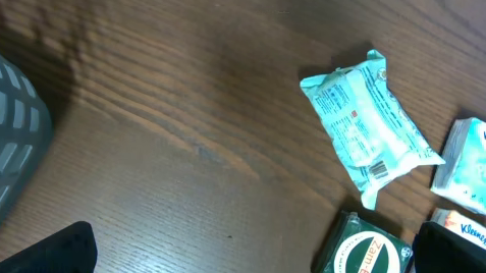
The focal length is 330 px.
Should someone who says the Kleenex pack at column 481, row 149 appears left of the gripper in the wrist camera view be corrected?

Yes.

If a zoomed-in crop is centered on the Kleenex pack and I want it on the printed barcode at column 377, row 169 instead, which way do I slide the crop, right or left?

Left.

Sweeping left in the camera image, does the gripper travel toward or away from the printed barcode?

Away from.

